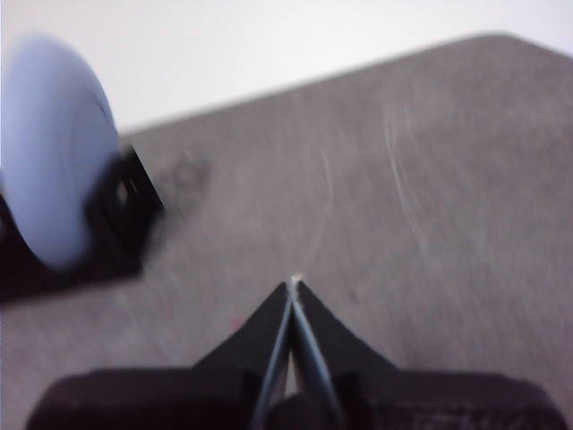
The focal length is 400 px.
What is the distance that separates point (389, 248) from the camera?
12.78 inches

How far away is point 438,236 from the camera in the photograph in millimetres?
321

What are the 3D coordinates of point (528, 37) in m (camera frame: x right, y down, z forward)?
(0.406, -0.305, 0.699)

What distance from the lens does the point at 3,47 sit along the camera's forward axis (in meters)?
0.652

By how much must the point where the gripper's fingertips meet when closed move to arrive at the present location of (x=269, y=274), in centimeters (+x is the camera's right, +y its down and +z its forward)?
(-2.0, 2.5, 20.1)

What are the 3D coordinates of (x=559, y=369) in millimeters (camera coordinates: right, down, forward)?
(143, 84, 217)

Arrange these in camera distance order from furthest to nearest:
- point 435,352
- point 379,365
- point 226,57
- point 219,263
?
point 226,57 > point 219,263 > point 435,352 > point 379,365

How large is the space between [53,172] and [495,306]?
1.068 ft

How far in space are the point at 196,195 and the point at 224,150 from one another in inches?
4.58

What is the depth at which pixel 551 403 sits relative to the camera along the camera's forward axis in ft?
0.178

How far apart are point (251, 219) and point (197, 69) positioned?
1.302ft

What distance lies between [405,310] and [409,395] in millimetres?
230

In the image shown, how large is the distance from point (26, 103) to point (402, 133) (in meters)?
0.373

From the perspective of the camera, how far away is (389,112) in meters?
0.534

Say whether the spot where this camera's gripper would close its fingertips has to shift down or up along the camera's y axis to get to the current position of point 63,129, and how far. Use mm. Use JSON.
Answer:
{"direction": "up", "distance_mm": 92}

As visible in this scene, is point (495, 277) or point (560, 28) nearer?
point (495, 277)

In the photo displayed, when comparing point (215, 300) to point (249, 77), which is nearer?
point (215, 300)

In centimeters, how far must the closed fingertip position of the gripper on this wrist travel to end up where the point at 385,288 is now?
17.4

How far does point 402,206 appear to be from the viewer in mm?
364

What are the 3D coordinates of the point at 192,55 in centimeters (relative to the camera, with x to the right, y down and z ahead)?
(-17.0, -26.4, 67.8)

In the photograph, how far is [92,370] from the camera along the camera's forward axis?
297 mm

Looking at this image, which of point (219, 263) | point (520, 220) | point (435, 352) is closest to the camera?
point (435, 352)

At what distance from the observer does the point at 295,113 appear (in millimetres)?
619

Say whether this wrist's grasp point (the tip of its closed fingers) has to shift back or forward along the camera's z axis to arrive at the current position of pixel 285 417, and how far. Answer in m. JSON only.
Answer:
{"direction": "back", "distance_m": 0.033}

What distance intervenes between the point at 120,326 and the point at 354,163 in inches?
11.13

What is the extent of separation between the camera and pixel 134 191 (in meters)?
0.423

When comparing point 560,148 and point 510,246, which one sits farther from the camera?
point 560,148
